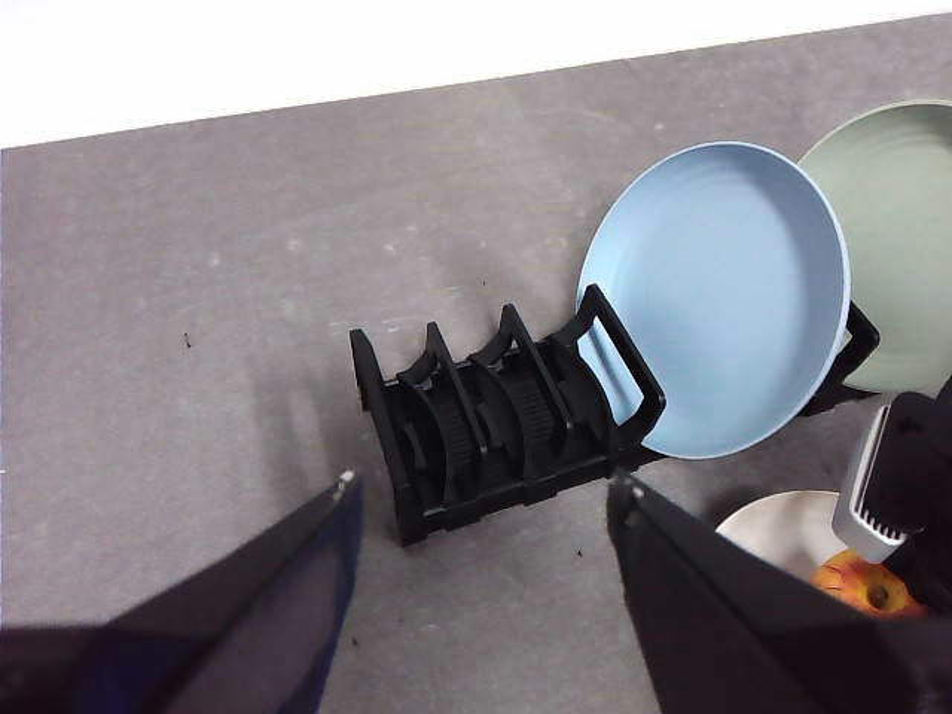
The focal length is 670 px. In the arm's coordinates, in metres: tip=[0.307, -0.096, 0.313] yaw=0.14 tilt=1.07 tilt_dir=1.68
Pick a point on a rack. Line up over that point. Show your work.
Rack: at (491, 418)
Going straight down, the gripper lands: below the image
Gap right in the image ~ 0.015 m
Gap up in the image ~ 0.219 m
Image right, in the arm's axes = (cos(yaw), sin(yaw)) = (cos(0.14), sin(0.14)) = (0.990, 0.140)
Image up, in the arm's axes = (-sin(yaw), cos(yaw)) = (-0.140, 0.990)
Move = gap right * image right + gap up * image up = 0.015 * (0.990, 0.140) + 0.219 * (-0.140, 0.990) = (-0.016, 0.219) m
New position = tip + move = (0.307, -0.096) + (-0.016, 0.219) = (0.291, 0.123) m
Distance to move = sqrt((-0.016)**2 + 0.219**2) = 0.220 m
Already lined up (within 0.02 m)? 0.220 >= 0.02, so no
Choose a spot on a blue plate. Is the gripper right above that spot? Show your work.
Blue plate: at (713, 298)
Going straight down, the gripper lands: below the image
Gap right in the image ~ 0.160 m
Gap up in the image ~ 0.267 m
Image right, in the arm's axes = (cos(yaw), sin(yaw)) = (cos(0.14), sin(0.14)) = (0.990, 0.140)
Image up, in the arm's axes = (-sin(yaw), cos(yaw)) = (-0.140, 0.990)
Move = gap right * image right + gap up * image up = 0.160 * (0.990, 0.140) + 0.267 * (-0.140, 0.990) = (0.121, 0.287) m
New position = tip + move = (0.307, -0.096) + (0.121, 0.287) = (0.428, 0.191) m
Distance to move = sqrt(0.121**2 + 0.287**2) = 0.311 m
Lined up (within 0.02 m)? 0.311 >= 0.02, so no
